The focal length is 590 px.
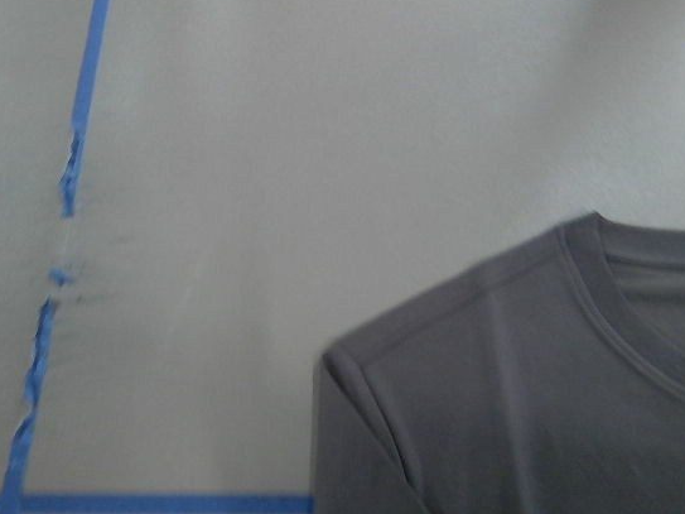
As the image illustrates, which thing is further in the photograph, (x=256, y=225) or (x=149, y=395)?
(x=256, y=225)

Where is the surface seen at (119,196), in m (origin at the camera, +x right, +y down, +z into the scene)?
(-0.124, -0.034, 0.327)

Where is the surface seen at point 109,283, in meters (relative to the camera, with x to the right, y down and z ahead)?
(-0.123, 0.014, 0.308)

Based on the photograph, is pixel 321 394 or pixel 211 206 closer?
pixel 321 394

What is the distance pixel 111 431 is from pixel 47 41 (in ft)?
0.807

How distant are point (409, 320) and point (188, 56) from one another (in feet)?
0.692

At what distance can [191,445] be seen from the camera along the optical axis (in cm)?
27.7

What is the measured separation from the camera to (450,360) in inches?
11.49

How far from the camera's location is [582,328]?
0.299 meters

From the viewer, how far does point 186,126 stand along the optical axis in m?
0.344

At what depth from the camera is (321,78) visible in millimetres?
358

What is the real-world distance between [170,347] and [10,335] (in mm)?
83

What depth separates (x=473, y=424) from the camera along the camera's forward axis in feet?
0.920

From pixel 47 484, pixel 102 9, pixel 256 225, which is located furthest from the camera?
pixel 102 9

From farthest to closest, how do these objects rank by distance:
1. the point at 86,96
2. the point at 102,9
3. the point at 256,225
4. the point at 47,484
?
the point at 102,9 → the point at 86,96 → the point at 256,225 → the point at 47,484

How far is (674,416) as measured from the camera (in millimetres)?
283

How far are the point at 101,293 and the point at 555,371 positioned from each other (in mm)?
235

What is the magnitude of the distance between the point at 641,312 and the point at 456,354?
9.9cm

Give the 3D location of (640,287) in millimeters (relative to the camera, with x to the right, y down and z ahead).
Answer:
(156, 16, 307)

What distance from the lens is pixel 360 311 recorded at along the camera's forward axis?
11.90 inches

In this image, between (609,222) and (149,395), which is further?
(609,222)

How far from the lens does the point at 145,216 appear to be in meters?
0.323

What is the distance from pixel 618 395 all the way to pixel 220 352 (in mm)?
198
